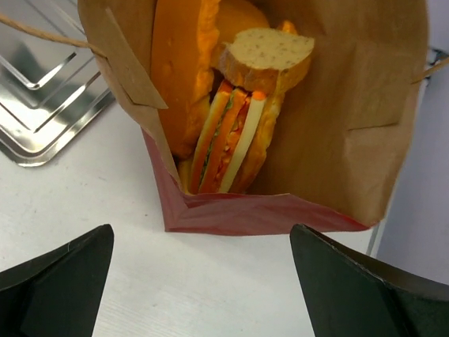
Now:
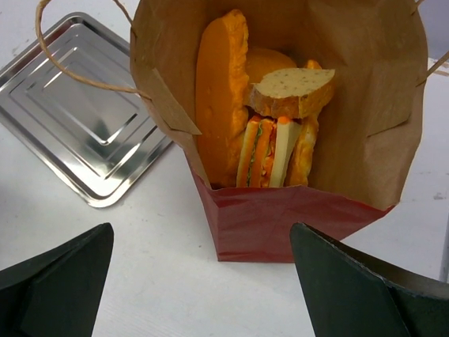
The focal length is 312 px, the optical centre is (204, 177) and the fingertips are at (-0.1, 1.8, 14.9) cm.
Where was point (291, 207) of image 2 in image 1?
[266, 205]
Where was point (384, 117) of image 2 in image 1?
[370, 111]
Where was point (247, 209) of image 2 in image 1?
[218, 205]
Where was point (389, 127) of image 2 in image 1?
[375, 125]
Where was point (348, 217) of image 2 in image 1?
[326, 224]
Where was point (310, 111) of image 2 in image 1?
[286, 88]
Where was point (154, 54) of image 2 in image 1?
out of view
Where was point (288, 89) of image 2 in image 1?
[266, 58]
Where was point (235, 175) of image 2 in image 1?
[193, 145]
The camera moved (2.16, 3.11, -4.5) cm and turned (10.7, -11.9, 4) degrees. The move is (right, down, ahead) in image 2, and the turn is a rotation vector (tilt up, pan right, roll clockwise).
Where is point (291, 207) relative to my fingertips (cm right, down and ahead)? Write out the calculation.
In image 1: (266, 205)
Lens distortion: small
With the camera's turn undone = (266, 205) rotated by (-10.7, 11.9, -4) degrees = (345, 262)
Parallax in y = 262 - 207 = 55 px
Pixels from centre = 262 - 177 = 85 px
Depth = (focal length × move down - pixels from centre × move ahead) / parallax = (312 × 3.11 - 85 × (-4.5)) / 55 = (970.32 - (-382.5)) / 55 = 1352.82 / 55 = 24.6 cm
Right of the camera = (x - centre x) × depth / focal length = (291 - 204) × 24.6 / 312 = 6.9 cm
Down from the camera = (y - centre y) × depth / focal length = (207 - 177) × 24.6 / 312 = 2.4 cm
Offset = (right, down, depth) - fingertips = (6.9, 2.4, 24.6) - (-0.1, 1.8, 14.9) = (7.0, 0.6, 9.7) cm
Between the fingers? no
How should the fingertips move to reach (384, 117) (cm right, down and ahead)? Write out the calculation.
In image 1: (370, 111)
Lens distortion: small
With the camera's turn undone = (370, 111) rotated by (-10.7, 11.9, -4) degrees = (455, 150)
Parallax in x = 455 - 384 = 71 px
Pixels from centre = 455 - 204 = 251 px
Depth = (focal length × move right - pixels from centre × move ahead) / parallax = (312 × 2.16 - 251 × (-4.5)) / 71 = (673.92 - (-1129.5)) / 71 = 1803.42 / 71 = 25.4 cm
Right of the camera ≈ 14.9 cm
Down from the camera ≈ -5.0 cm
Offset = (right, down, depth) - fingertips = (14.9, -5.0, 25.4) - (-0.1, 1.8, 14.9) = (15.0, -6.8, 10.5) cm
Between the fingers? no
